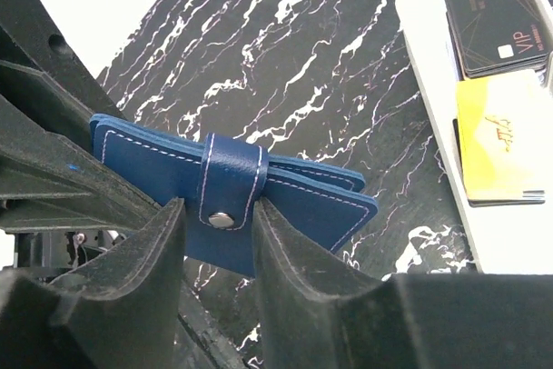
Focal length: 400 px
* **lens-to-wallet distance:** 129mm
* **lens-to-white tray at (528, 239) distance:** 319mm
* **the white tray side relative to gripper (left/right):** right
* **lateral correction for the wallet:** right 7mm
